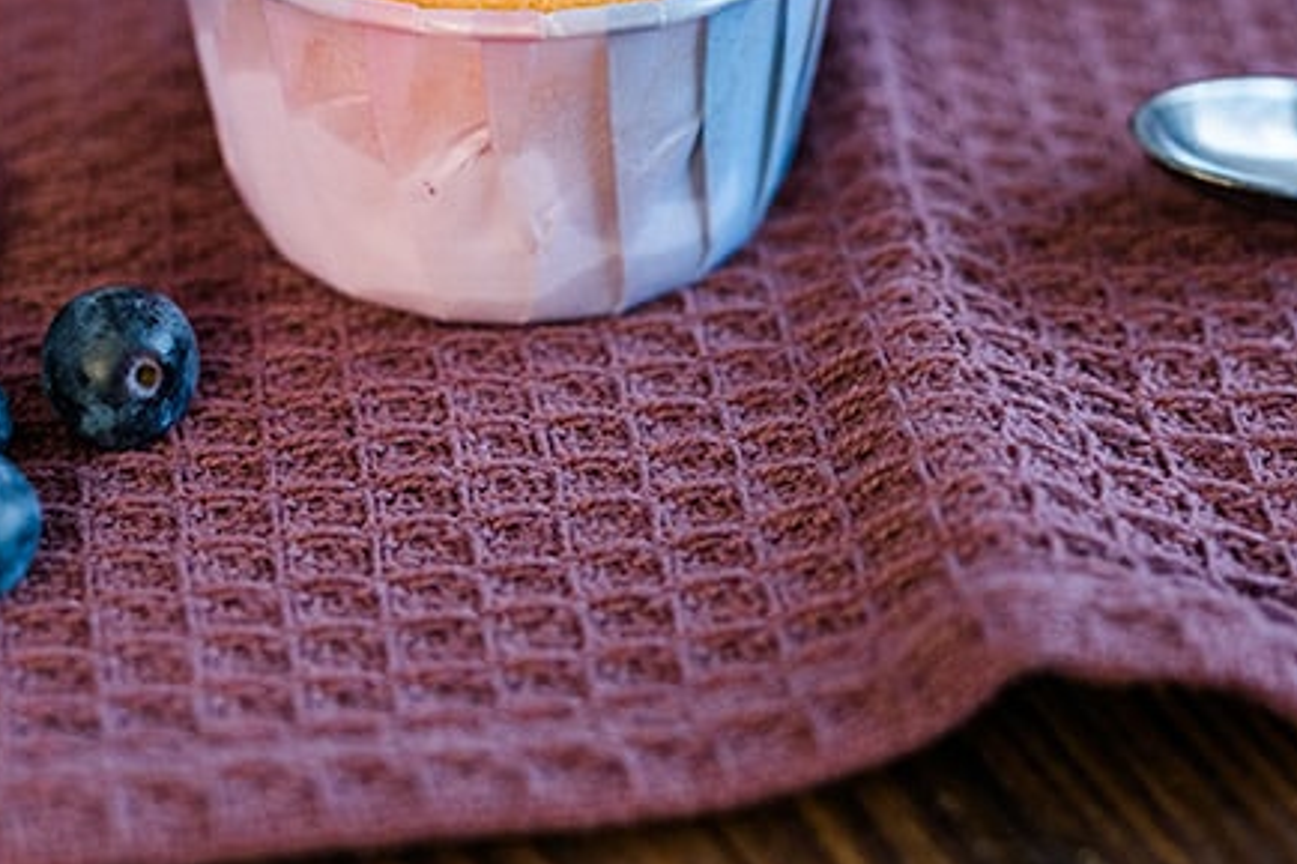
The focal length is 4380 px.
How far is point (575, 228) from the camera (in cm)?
43.3
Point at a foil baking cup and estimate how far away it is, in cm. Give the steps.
Position in the image: (512, 112)
Endpoints: (213, 118), (805, 106)
Apparent span = √((805 - 213)² + (118 - 106)²) = 592 px
Real span ≈ 5.8 cm
Depth = focal length · real span / apparent span = 4380 · 5.8 / 592 = 42.9 cm
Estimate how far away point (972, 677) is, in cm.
38.6
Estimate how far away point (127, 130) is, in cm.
47.4
